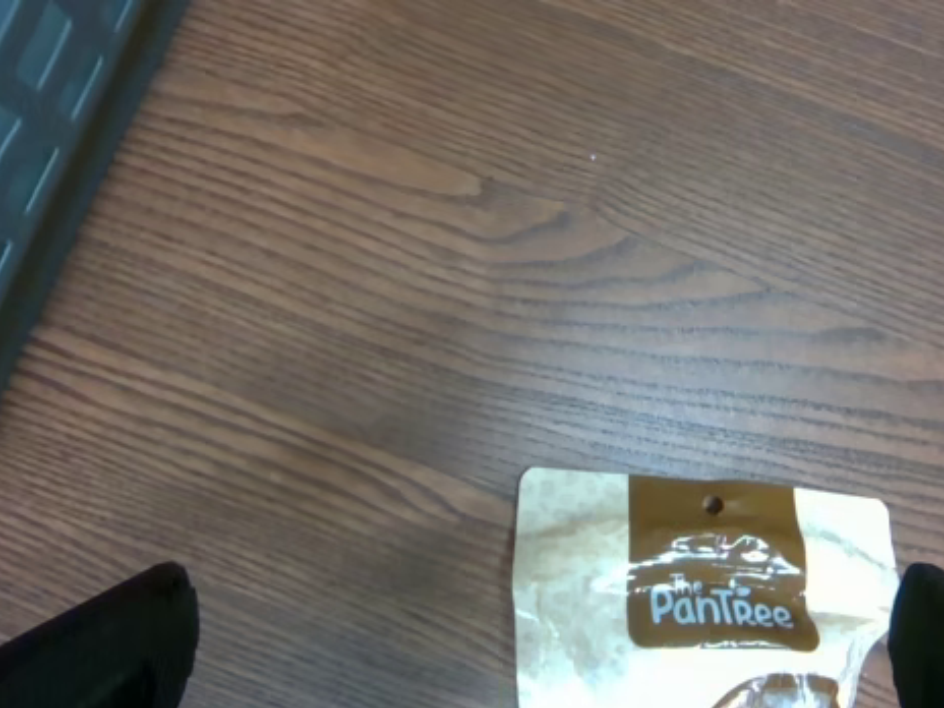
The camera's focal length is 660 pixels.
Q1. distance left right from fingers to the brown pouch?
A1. right: 6.5 cm

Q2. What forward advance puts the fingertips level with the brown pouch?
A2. 11.4 cm

